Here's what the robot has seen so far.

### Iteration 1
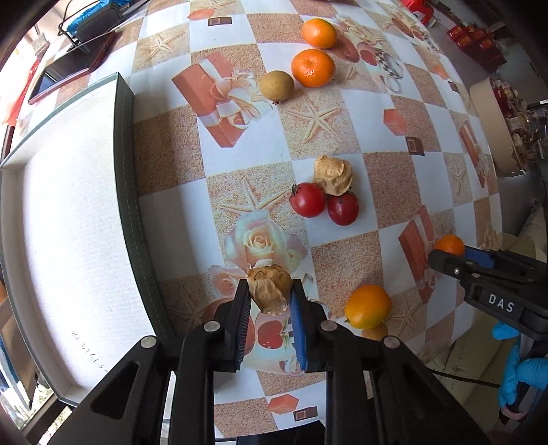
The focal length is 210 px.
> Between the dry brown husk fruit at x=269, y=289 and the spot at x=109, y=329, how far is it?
0.15 m

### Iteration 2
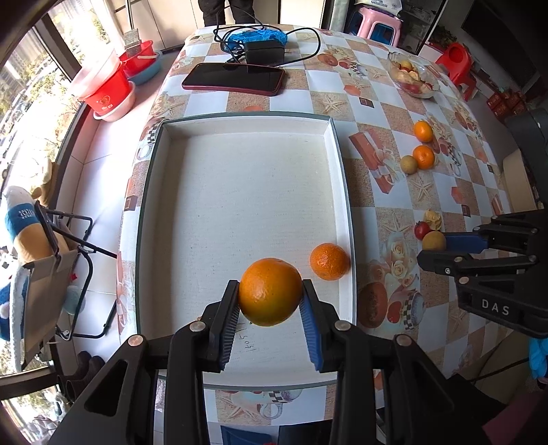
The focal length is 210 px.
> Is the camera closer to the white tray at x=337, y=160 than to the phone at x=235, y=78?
yes
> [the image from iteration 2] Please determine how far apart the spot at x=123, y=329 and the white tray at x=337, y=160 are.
0.32 m

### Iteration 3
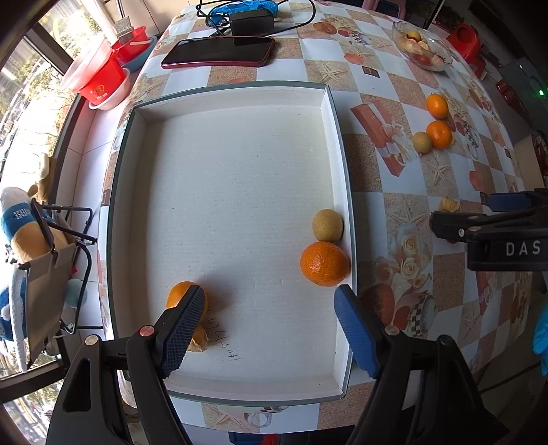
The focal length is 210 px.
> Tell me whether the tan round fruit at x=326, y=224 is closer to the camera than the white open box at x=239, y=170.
yes

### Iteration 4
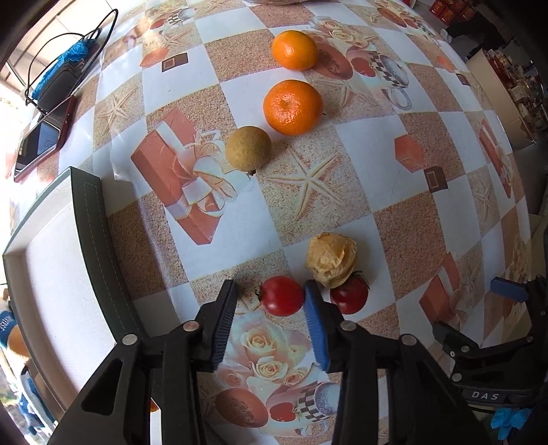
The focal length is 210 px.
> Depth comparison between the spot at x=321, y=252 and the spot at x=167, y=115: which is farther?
the spot at x=167, y=115
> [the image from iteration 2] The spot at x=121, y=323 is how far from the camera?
0.19 m
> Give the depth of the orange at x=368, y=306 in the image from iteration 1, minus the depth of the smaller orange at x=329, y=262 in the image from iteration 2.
-0.04 m
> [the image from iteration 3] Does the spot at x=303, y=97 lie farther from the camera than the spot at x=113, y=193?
yes
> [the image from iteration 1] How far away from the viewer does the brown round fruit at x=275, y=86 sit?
0.12 m
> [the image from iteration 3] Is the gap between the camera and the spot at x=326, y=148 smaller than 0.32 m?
yes
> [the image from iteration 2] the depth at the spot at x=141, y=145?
0.24 m
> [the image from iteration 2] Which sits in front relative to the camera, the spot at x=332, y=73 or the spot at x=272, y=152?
the spot at x=272, y=152
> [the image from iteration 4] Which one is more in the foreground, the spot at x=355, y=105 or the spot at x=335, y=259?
the spot at x=335, y=259
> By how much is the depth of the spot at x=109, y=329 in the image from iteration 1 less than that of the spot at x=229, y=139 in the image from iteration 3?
0.06 m
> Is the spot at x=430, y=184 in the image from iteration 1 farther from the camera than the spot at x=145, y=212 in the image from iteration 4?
yes
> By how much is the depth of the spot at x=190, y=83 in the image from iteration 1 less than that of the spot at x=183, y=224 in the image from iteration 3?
0.05 m
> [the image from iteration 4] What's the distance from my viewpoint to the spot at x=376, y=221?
0.13 m
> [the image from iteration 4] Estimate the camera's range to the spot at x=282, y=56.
0.11 m
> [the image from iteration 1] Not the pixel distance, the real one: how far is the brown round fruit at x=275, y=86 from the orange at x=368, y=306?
0.18 m
